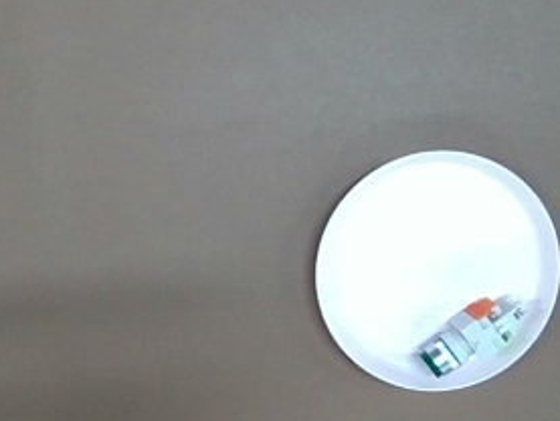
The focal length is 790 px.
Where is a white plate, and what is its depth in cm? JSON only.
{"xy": [407, 233], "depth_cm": 60.0}
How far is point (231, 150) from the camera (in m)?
0.603
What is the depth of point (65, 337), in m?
0.633
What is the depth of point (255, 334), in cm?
62.5
